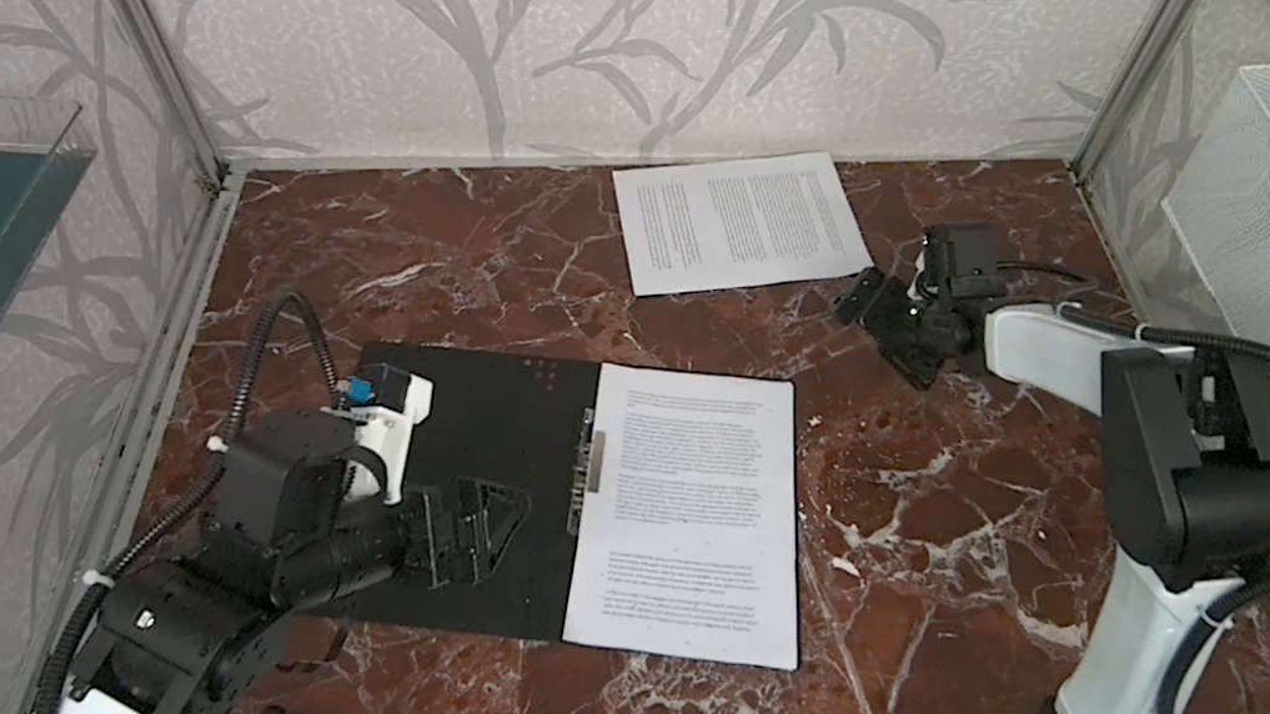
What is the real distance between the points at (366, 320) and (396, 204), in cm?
18.5
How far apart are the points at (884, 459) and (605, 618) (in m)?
0.338
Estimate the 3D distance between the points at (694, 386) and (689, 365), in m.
0.032
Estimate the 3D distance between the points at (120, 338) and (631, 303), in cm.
59.5
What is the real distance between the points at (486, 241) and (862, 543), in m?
0.562
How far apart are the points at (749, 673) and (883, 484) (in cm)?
24.4
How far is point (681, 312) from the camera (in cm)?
109.4
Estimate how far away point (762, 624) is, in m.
0.855
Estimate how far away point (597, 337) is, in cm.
106.8
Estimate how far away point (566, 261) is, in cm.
113.9
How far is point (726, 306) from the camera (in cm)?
109.8
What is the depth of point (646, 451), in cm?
97.0
